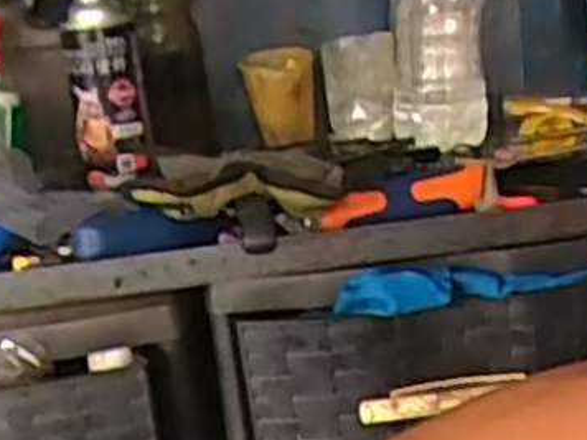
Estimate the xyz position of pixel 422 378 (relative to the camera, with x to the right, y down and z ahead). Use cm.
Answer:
(8.9, 10.9, 73.2)

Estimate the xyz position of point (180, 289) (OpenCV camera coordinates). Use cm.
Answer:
(-7.5, 4.7, 72.0)

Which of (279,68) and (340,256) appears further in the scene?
(279,68)

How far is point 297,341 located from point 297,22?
48.0 centimetres

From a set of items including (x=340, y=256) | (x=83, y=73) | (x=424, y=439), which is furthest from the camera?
(x=83, y=73)

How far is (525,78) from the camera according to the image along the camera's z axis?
1.131 metres

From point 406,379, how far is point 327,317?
7.1 centimetres

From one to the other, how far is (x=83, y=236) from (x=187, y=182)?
13.1 centimetres

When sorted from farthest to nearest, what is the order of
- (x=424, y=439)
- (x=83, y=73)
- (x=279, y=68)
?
(x=279, y=68) > (x=83, y=73) > (x=424, y=439)

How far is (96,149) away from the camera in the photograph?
940 mm

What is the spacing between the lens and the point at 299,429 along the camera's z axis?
75.5 cm

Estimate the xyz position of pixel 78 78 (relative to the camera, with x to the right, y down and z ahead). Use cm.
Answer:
(-18.4, -12.1, 93.4)

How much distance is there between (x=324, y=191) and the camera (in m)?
0.706

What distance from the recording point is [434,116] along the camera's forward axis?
38.82 inches

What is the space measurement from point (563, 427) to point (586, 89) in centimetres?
78.6

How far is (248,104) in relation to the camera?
1.081 metres

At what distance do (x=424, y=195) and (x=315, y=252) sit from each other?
108 millimetres

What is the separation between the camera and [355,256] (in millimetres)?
708

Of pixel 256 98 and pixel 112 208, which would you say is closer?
pixel 112 208

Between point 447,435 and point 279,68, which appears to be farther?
point 279,68

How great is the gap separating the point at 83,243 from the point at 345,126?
0.439 metres

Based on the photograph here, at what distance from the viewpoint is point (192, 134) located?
1.099 meters

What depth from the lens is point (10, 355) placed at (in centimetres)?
69.4
